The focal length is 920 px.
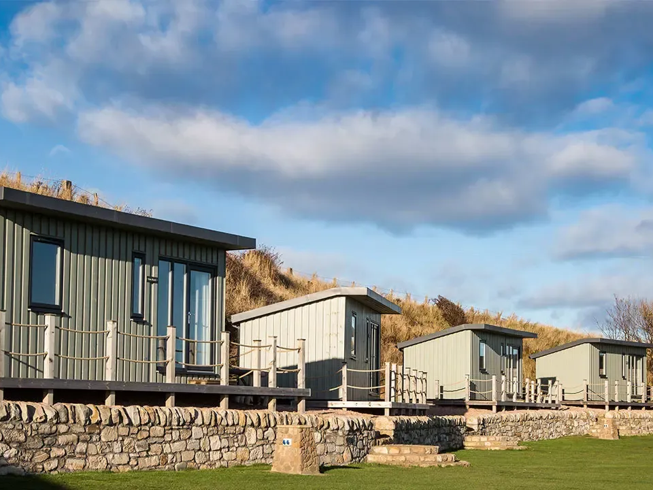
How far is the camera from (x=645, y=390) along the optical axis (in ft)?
152

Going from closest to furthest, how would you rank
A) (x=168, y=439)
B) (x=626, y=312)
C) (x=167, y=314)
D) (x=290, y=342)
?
(x=168, y=439)
(x=167, y=314)
(x=290, y=342)
(x=626, y=312)

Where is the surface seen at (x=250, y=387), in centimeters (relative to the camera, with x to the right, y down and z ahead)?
(-152, 286, 1833)

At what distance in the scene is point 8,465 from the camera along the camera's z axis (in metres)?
12.6

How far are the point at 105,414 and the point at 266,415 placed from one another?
14.0 ft

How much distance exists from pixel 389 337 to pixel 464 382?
42.0 feet

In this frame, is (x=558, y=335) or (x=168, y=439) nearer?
(x=168, y=439)

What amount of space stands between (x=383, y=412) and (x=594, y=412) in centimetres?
1773

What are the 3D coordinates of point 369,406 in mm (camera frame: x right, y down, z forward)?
(1080, 4117, 23425)

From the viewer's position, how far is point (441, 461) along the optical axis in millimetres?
19556

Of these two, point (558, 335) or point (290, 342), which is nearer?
point (290, 342)

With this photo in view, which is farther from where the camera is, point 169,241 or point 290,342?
point 290,342

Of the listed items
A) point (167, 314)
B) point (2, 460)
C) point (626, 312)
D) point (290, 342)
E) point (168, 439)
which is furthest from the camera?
point (626, 312)

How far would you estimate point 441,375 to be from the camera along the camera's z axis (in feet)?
119

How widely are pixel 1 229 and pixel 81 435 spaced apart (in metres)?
4.03

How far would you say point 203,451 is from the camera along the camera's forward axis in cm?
1625

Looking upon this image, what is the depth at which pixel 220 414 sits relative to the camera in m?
16.8

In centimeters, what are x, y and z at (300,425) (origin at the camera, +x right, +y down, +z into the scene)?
(-46, 315, 1597)

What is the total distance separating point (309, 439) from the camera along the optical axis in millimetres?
16267

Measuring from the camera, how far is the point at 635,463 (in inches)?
925

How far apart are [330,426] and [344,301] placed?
19.7ft

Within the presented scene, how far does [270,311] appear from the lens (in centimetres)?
2605

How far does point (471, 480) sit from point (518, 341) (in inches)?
959
